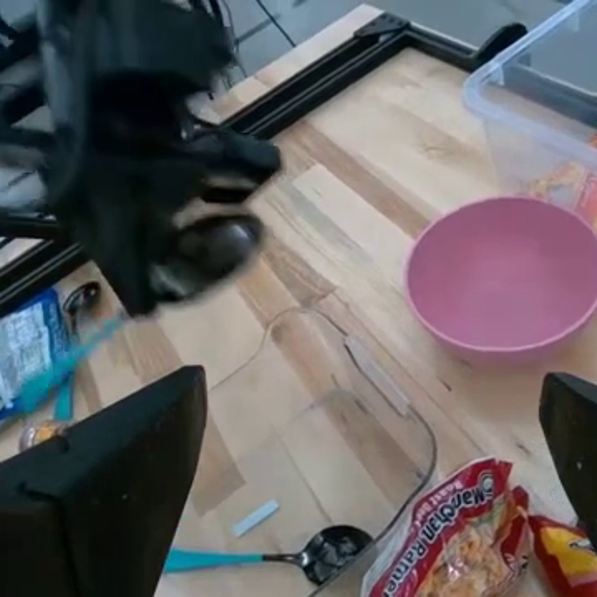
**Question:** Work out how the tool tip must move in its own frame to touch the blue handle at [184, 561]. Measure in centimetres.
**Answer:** You'd move 12.3 centimetres left, 28.4 centimetres down and 22.7 centimetres forward.

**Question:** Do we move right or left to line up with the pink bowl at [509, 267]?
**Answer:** Right for the pink bowl at [509, 267].

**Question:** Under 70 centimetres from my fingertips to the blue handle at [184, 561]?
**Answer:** Yep

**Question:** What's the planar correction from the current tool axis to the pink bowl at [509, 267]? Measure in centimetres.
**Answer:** In gripper coordinates, pointing the fingers straight at the pink bowl at [509, 267] calls for a shift of 14.7 centimetres right and 8.2 centimetres down.

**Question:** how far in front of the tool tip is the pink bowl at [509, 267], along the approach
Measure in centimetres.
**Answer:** Around 35.5 centimetres forward.

